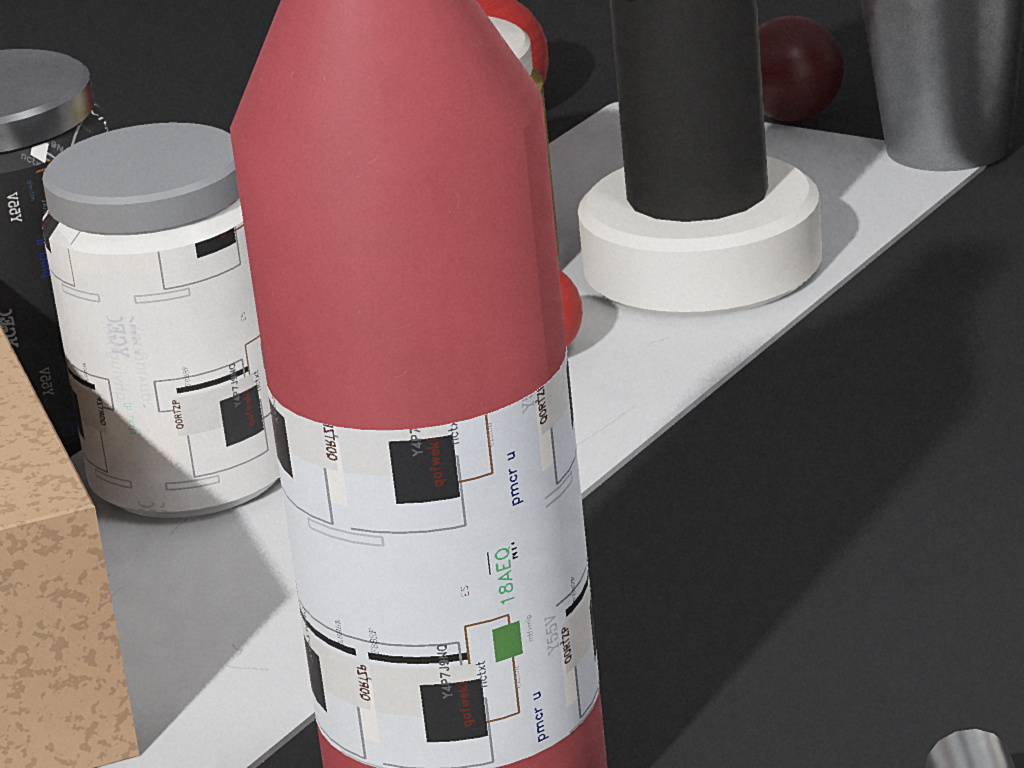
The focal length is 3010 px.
The Euclidean distance from the spot at pixel (559, 195) to the ball at pixel (798, 68) measures 128 mm.
The Euclidean distance from the spot at pixel (557, 97) to the jar at pixel (159, 319) measures 447 mm.
The Euclidean distance from the spot at pixel (680, 535) to the spot at pixel (544, 222) measures 267 mm.
